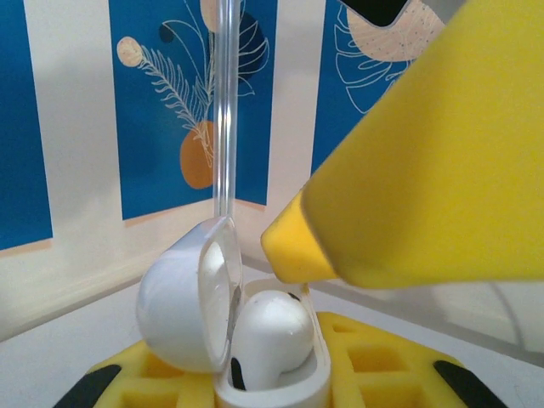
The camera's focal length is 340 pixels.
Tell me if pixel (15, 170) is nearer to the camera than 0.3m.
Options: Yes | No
No
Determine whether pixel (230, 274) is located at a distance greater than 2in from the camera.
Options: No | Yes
Yes
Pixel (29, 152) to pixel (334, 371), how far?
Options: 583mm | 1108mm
583mm
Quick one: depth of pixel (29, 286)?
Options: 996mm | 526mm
526mm
